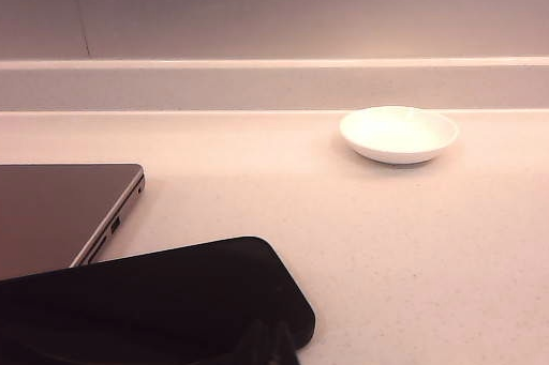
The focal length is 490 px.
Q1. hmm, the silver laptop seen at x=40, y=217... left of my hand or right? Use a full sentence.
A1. In this image, the silver laptop seen at x=40, y=217 sits on the gripper's left.

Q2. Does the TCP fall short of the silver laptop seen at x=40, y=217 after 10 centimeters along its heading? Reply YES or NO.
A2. YES

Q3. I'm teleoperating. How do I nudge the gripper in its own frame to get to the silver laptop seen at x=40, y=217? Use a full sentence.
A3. In the end effector's own frame, reaching the silver laptop seen at x=40, y=217 takes a move of 16.5 centimeters to the left, 11.0 centimeters down and 17.2 centimeters forward.

